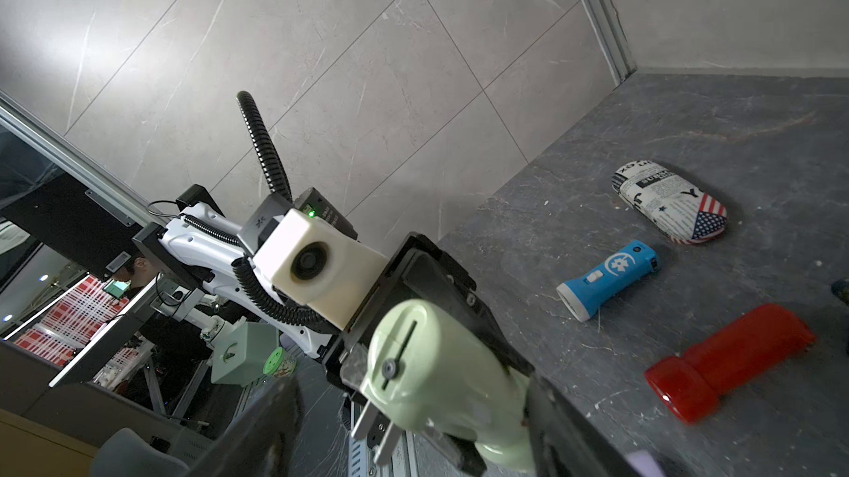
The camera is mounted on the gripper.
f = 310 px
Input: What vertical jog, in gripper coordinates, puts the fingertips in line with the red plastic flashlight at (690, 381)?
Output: 150 mm down
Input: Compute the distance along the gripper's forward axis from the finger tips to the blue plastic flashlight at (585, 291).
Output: 236 mm
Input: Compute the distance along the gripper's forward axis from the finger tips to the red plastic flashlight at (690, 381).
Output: 117 mm
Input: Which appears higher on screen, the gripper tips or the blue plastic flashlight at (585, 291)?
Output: the blue plastic flashlight at (585, 291)
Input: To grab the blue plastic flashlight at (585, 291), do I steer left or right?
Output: right
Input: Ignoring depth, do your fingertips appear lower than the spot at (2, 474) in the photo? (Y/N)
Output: N
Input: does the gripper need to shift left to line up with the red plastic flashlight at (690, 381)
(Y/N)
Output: N
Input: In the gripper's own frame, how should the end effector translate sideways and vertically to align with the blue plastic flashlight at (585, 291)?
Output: 203 mm right and 161 mm down
